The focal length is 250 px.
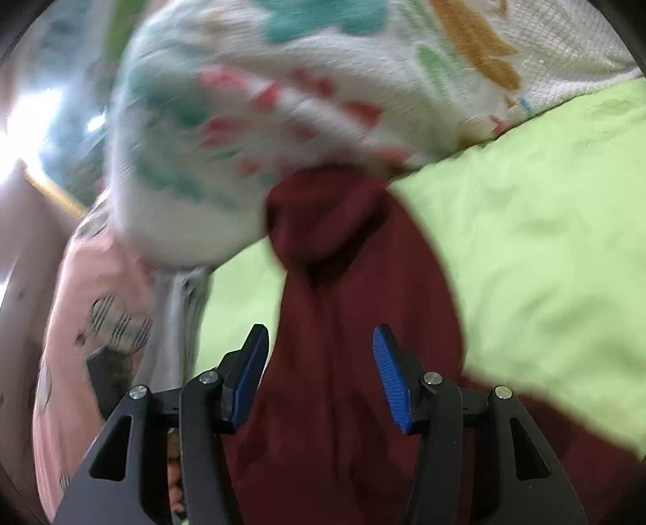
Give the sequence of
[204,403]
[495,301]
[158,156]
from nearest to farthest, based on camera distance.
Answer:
[204,403] < [495,301] < [158,156]

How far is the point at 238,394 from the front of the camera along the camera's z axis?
0.070 metres

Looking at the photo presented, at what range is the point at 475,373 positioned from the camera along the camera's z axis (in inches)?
5.08

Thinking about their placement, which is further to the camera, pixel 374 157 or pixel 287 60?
pixel 374 157

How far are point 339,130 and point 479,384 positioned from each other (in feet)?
0.795

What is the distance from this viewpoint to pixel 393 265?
193 mm

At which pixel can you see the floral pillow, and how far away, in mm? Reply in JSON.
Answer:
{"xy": [282, 87], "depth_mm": 190}

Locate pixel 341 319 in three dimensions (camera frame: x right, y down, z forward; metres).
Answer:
(0.016, 0.048, 0.210)

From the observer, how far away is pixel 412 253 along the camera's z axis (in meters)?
0.186

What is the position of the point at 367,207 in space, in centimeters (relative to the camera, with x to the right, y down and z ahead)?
(4.0, -4.9, 21.8)

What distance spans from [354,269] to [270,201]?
0.111 meters

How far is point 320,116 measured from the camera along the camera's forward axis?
21.1 cm

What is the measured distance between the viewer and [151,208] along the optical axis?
0.393 metres

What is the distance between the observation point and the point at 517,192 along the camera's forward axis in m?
0.139

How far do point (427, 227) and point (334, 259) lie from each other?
90mm

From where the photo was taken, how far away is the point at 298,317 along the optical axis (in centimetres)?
23.8

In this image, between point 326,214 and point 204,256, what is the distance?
0.386 meters

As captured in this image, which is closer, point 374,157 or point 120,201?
point 374,157
